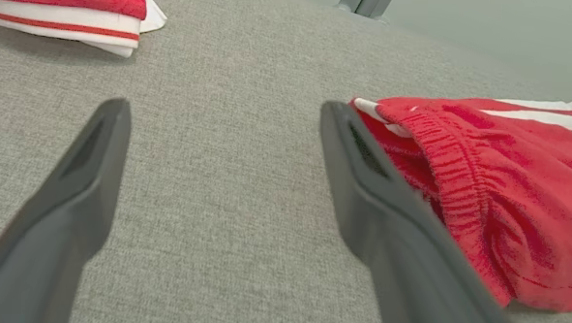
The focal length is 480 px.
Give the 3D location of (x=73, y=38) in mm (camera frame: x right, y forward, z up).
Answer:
(-115, 237, 66)

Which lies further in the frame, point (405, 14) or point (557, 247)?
point (405, 14)

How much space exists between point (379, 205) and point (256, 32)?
0.285 meters

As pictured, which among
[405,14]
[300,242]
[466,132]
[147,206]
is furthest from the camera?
[405,14]

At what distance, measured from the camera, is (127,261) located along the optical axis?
0.197m

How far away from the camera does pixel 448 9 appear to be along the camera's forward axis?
2.539 ft

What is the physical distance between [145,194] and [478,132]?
0.181 metres

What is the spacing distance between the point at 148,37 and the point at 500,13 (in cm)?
67.0

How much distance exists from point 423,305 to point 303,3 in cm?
39.5

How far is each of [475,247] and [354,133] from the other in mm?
156

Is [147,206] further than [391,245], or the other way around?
[147,206]

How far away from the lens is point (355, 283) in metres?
0.237

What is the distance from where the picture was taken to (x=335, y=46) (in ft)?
1.243

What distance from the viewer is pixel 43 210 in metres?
0.072

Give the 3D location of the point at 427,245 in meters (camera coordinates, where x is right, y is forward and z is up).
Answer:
(0.021, 0.079, -0.012)

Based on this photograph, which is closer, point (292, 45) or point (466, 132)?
point (466, 132)

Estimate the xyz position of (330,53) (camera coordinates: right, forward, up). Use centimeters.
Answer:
(3.4, 36.4, 8.3)

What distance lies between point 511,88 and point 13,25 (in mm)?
411

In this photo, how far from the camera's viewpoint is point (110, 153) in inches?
3.42

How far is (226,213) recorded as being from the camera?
0.231m

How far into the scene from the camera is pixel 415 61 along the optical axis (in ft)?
1.360

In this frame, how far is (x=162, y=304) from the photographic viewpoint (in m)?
0.194

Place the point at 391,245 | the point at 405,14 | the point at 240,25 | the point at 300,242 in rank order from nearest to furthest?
the point at 391,245 → the point at 300,242 → the point at 240,25 → the point at 405,14
